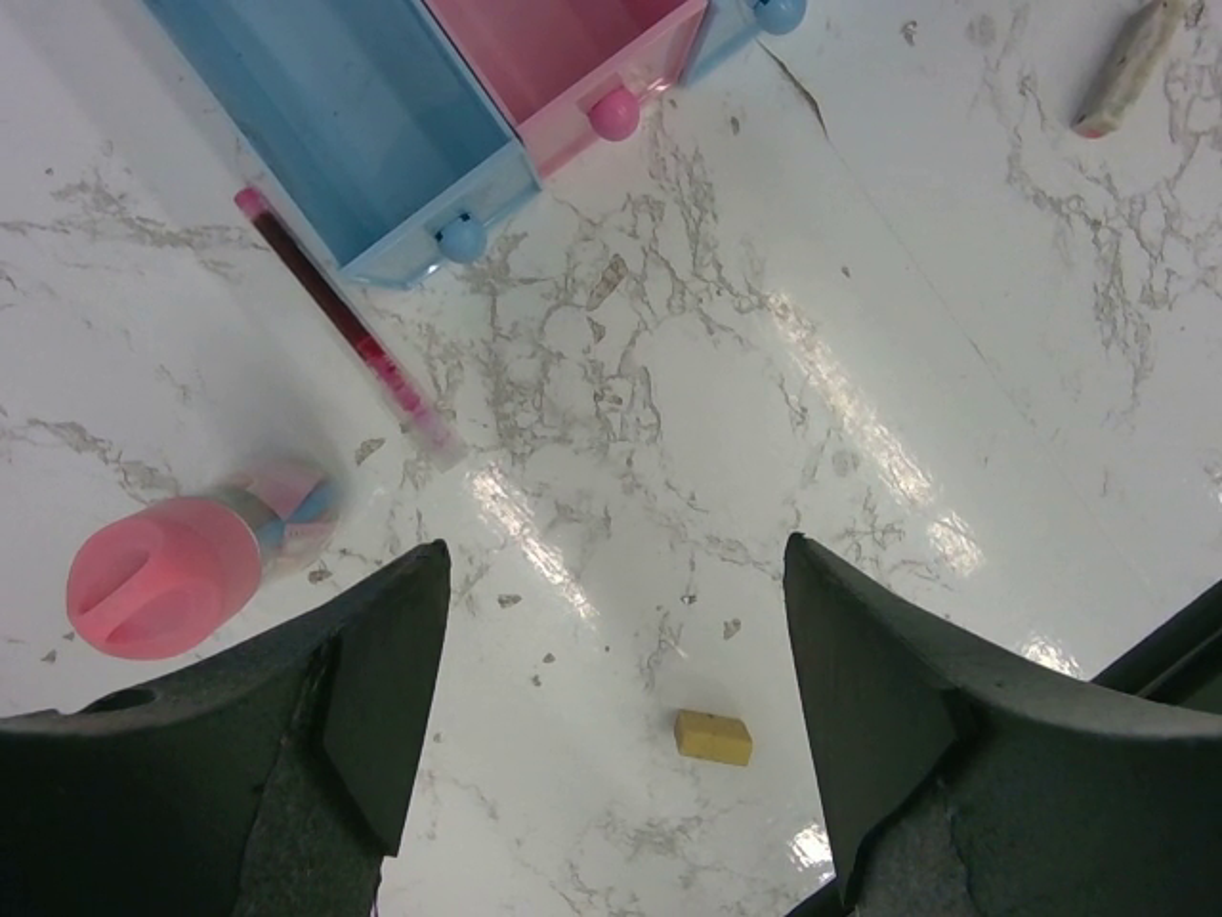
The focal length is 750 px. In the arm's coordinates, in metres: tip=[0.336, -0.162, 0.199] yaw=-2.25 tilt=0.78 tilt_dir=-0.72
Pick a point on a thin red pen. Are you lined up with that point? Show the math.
Thin red pen: at (413, 409)
Spot straight below the gripper: (602, 459)
Error right in the picture ~ -0.081 m
Error up in the picture ~ 0.024 m
Picture right, in the arm's axes = (cos(yaw), sin(yaw)) = (cos(-2.25), sin(-2.25)) = (-0.628, -0.778)
Picture up, in the arm's axes = (-sin(yaw), cos(yaw)) = (0.778, -0.628)
Move = error right * picture right + error up * picture up = -0.081 * (-0.628, -0.778) + 0.024 * (0.778, -0.628) = (0.070, 0.048) m
New position = tip + move = (0.336, -0.162) + (0.070, 0.048) = (0.406, -0.114) m
Length of the move = sqrt(0.070**2 + 0.048**2) = 0.085 m
Lined up (within 0.02 m)? 0.085 >= 0.02, so no
